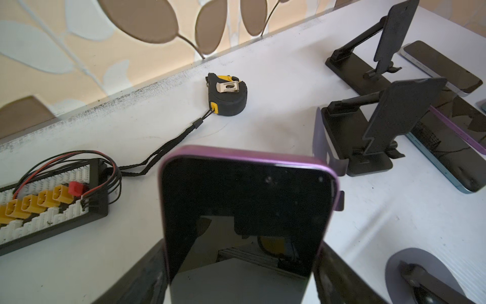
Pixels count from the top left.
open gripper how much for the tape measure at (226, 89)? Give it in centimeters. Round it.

About 6 centimetres

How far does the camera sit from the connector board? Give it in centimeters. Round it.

About 18 centimetres

